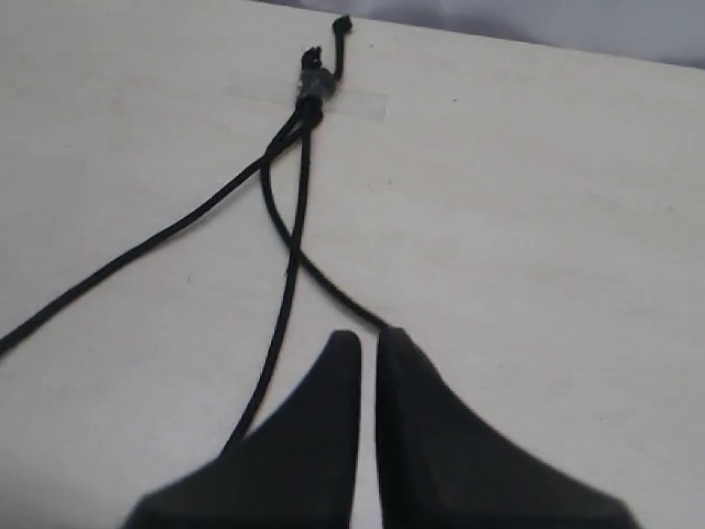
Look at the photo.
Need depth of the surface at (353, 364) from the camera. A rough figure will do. Around 97 millimetres.
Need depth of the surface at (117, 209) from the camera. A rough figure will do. Around 403 millimetres.
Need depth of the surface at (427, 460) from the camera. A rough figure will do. Around 66 millimetres.
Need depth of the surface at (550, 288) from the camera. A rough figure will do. Around 362 millimetres.
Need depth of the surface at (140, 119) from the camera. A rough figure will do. Around 456 millimetres.
